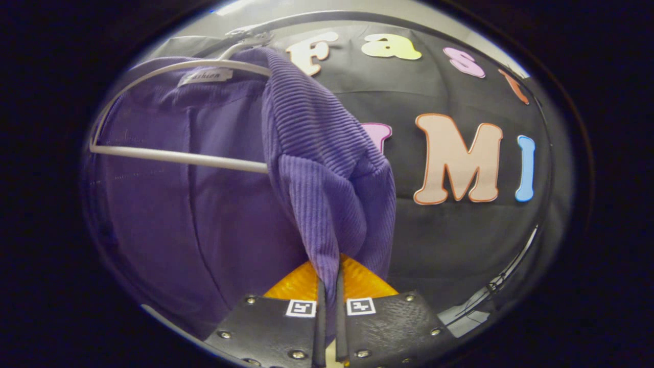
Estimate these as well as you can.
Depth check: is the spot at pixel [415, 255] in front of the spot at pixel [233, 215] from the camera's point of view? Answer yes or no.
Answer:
no
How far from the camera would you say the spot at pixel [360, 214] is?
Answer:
0.141 metres
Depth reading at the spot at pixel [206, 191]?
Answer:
0.107 metres
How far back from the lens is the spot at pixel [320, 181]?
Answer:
0.104 metres
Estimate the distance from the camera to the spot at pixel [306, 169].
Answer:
0.101 metres
